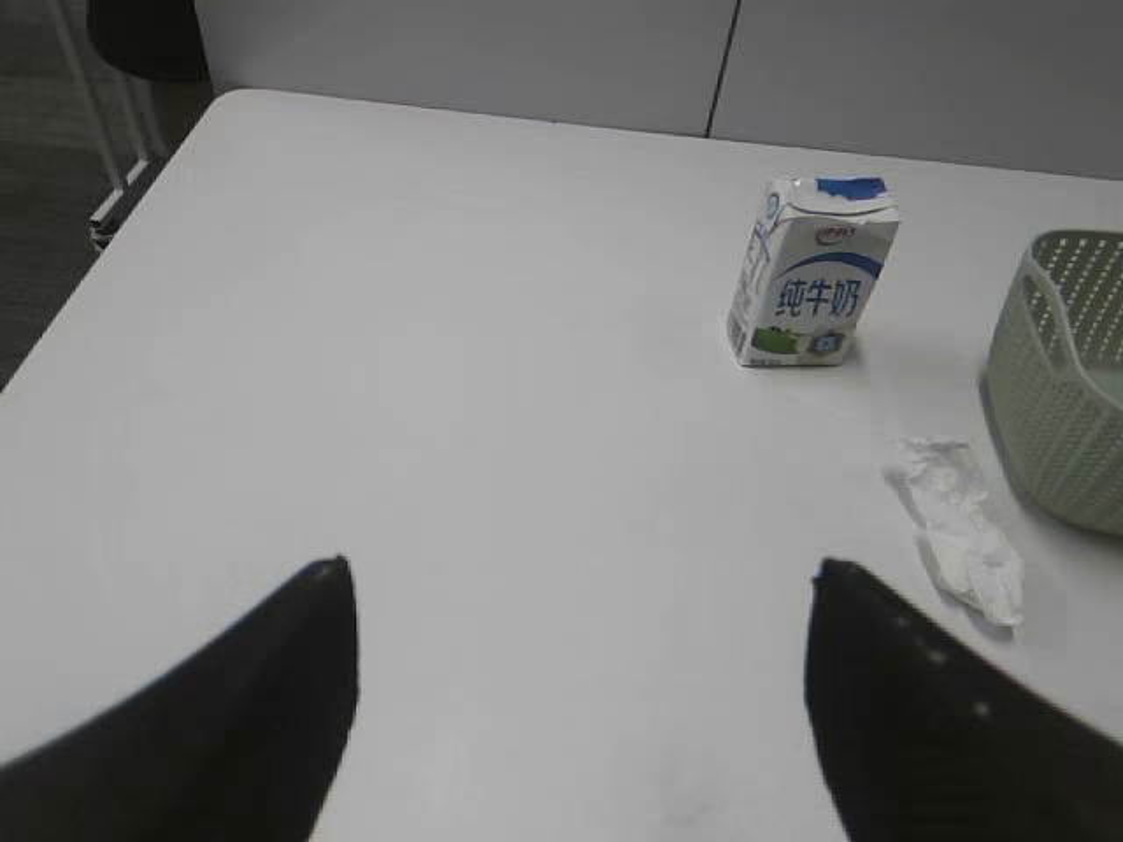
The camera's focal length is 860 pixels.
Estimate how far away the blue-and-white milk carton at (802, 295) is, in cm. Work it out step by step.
Physical size ≈ 11.5 cm
Edges: (778, 367), (842, 178)
Size in the image = √((842 - 778)² + (367 - 178)²) = 200 px
Distance = focal length · physical size / size in the image = 860 · 11.5 / 200 = 49.5 cm
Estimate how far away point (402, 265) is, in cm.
56.2
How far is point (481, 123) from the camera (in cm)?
69.5
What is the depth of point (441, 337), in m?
0.518
